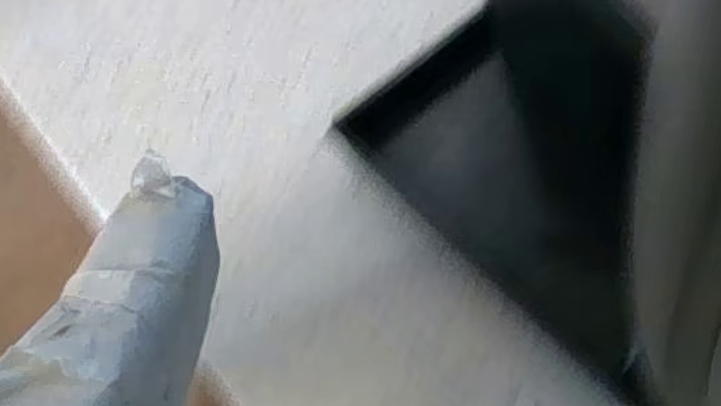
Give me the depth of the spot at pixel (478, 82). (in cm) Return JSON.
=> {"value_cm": 32.1}
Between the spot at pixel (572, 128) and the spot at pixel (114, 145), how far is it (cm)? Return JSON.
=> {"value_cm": 18.1}
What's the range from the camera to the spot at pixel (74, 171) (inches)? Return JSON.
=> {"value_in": 14.2}
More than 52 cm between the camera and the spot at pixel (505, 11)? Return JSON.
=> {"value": false}
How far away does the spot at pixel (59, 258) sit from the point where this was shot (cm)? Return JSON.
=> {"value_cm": 143.4}
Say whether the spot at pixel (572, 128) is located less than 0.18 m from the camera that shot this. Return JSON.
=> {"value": false}
